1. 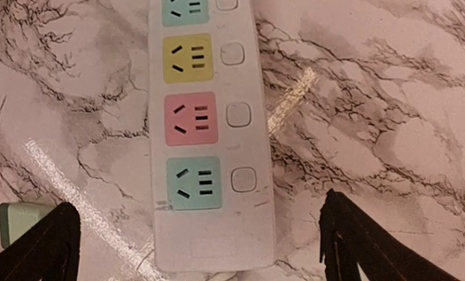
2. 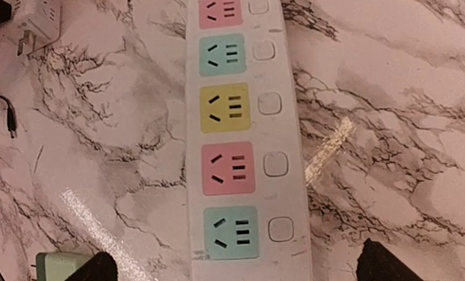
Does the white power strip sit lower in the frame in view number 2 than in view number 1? yes
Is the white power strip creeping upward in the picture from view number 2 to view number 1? yes
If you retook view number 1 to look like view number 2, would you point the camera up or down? up
